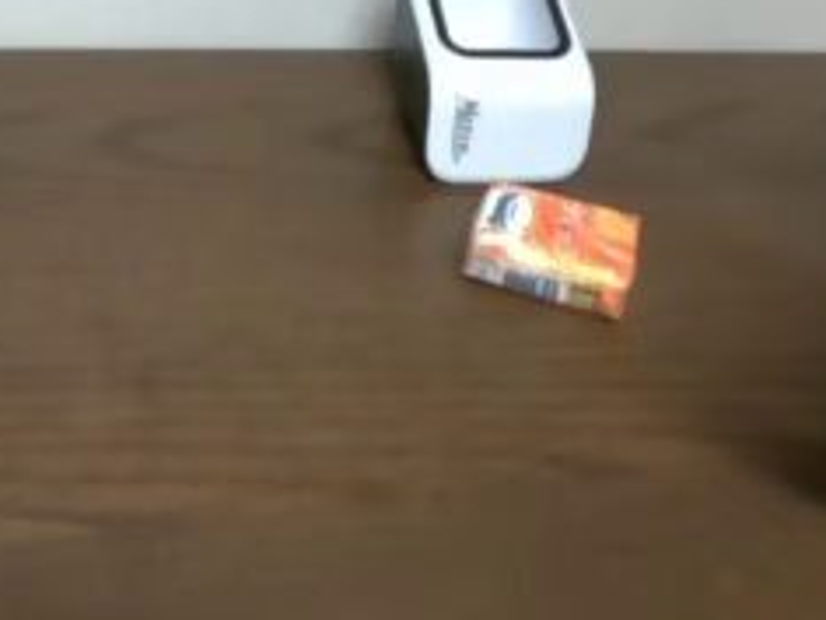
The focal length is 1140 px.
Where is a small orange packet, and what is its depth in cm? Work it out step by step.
Position in the image: (551, 246)
Edge pixels: (475, 229), (634, 269)
Apparent size = sqrt((634 - 475)**2 + (269 - 229)**2) = 164 px
Actual size ~ 7.5 cm
Depth = focal length * actual size / apparent size = 1140 * 7.5 / 164 = 52.1 cm
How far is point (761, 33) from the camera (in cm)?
76.4
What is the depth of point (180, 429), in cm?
42.3
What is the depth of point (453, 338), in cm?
48.7
